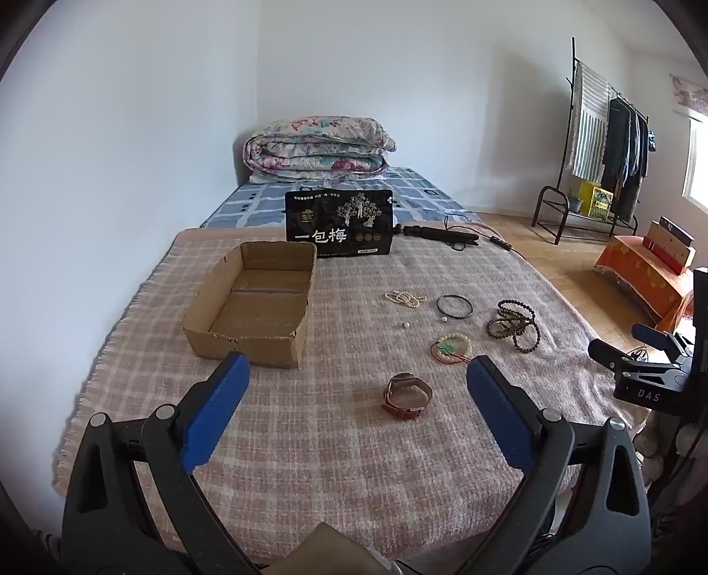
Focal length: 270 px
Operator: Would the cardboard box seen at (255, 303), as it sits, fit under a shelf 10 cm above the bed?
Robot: yes
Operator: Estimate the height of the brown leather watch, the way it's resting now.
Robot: 2 cm
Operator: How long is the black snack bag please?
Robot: 24 cm
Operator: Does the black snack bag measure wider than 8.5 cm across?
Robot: yes
